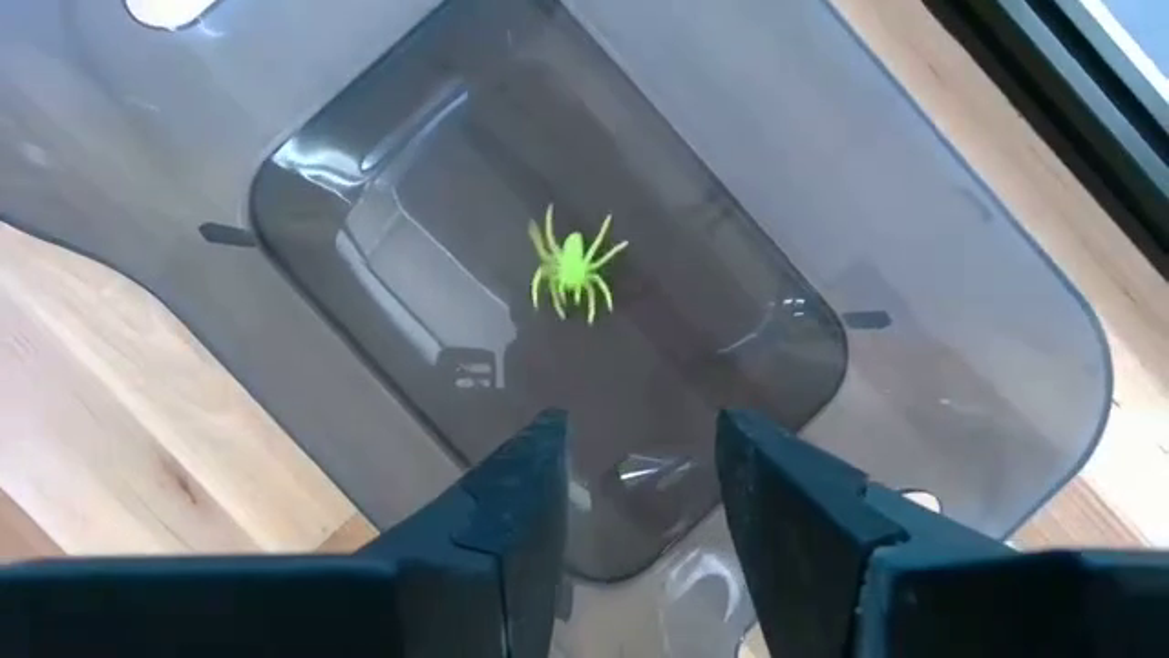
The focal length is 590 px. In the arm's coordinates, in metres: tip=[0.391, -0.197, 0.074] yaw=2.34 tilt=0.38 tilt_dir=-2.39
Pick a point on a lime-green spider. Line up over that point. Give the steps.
Lime-green spider: pixel (579, 267)
Where the gripper would land: (625, 393)
Error right in the picture ≈ -0.014 m
Error up in the picture ≈ 0.039 m
Picture right, in the arm's axes = (cos(yaw), sin(yaw)) = (cos(2.34), sin(2.34)) = (-0.696, 0.718)
Picture up, in the arm's axes = (-sin(yaw), cos(yaw)) = (-0.718, -0.696)
Move = error right · picture right + error up · picture up = -0.014 · (-0.696, 0.718) + 0.039 · (-0.718, -0.696) = (-0.018, -0.037) m
New position = tip + move = (0.391, -0.197) + (-0.018, -0.037) = (0.373, -0.234) m
Length of the move = √((-0.018)² + (-0.037)²) = 0.041 m
Already lined up (within 0.02 m)? 0.041 ≥ 0.02, so no
